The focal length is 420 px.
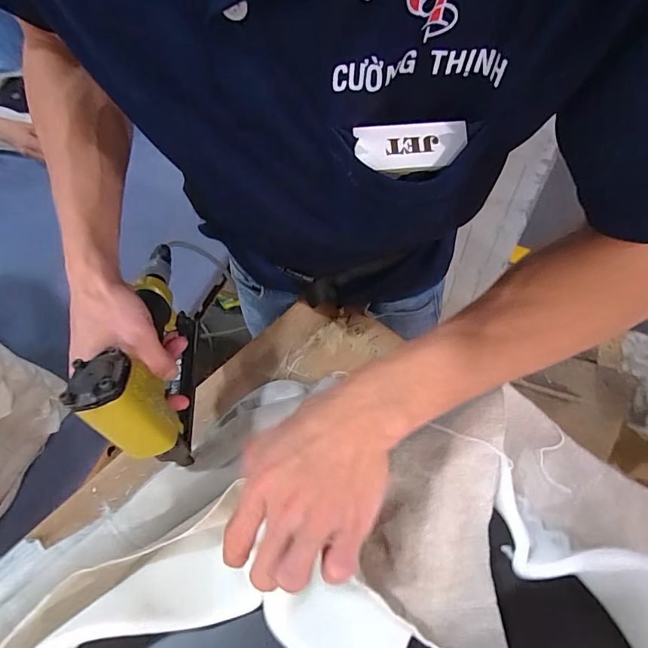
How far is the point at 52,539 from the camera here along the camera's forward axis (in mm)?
460

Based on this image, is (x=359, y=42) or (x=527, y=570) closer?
(x=359, y=42)

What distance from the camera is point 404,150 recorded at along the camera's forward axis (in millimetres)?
215

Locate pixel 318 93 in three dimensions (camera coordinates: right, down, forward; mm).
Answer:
(-3, -109, 199)

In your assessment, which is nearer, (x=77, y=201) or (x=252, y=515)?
(x=252, y=515)

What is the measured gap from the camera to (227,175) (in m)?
0.318

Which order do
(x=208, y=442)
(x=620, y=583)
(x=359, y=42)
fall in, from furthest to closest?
(x=208, y=442) → (x=620, y=583) → (x=359, y=42)

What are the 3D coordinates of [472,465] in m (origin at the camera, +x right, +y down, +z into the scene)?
(0.121, 0.115, 0.342)

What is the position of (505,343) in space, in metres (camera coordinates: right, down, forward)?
(0.112, 0.012, 0.260)

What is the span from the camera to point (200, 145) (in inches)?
11.53

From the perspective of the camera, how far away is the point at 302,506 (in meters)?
0.263

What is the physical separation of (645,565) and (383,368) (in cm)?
24.3

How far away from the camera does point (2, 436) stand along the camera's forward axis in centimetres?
66.8

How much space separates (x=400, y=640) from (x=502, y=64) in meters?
0.383

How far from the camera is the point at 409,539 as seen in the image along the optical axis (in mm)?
328

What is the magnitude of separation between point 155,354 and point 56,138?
7.86 inches

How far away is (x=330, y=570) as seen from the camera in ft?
0.811

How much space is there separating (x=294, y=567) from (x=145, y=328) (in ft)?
0.695

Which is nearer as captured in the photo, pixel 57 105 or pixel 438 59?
pixel 438 59

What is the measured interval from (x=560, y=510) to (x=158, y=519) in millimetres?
356

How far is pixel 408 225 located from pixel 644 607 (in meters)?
0.323

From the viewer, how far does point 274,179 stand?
289mm

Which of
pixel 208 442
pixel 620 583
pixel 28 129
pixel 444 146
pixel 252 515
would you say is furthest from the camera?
pixel 28 129
